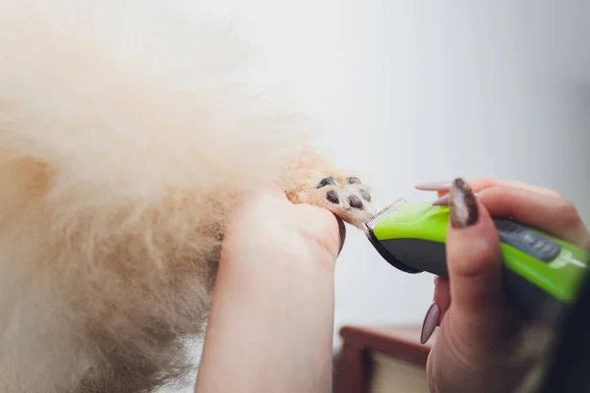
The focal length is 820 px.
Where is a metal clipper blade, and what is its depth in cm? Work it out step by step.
Location: (381, 215)
Opposite edges: (364, 230), (403, 198)
Size in pixels = √((403 - 364)² + (230 - 198)²) = 50 px
Real size ≈ 2.6 cm
Distance from the camera = focal length · real size / size in pixels = 820 · 2.6 / 50 = 42.6 cm
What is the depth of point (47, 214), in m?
0.406
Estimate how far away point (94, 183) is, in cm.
40.4
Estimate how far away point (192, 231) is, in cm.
42.8
